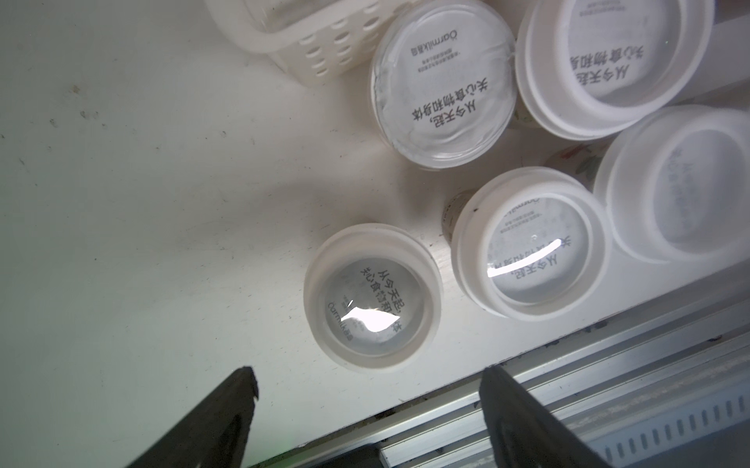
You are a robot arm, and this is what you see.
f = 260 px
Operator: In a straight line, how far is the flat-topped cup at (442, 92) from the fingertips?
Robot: 0.124 m in a straight line.
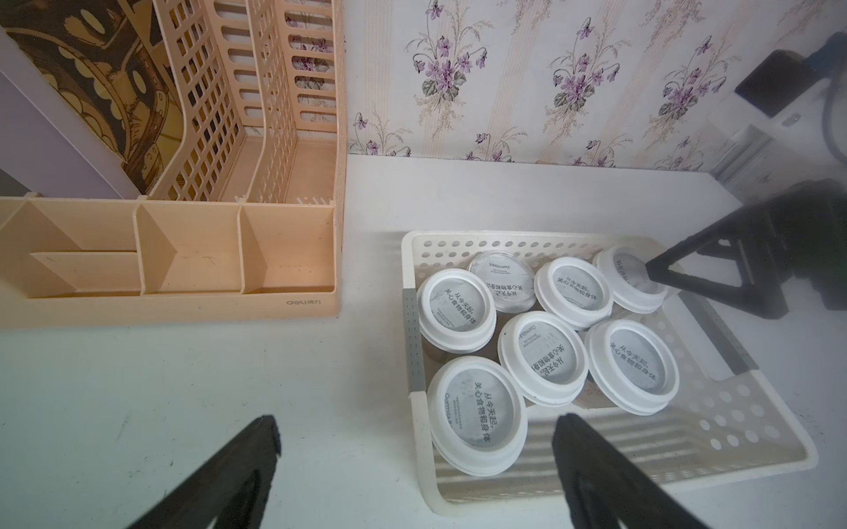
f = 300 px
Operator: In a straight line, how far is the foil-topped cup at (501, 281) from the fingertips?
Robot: 0.224 m in a straight line.
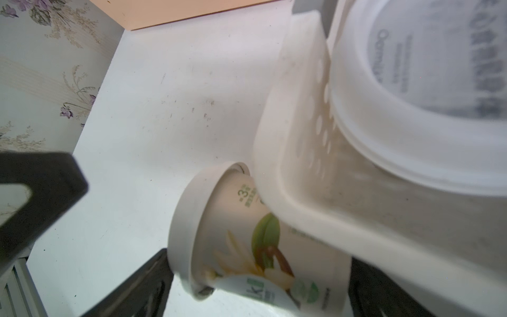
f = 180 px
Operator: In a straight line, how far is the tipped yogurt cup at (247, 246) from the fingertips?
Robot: 0.027 m in a straight line.
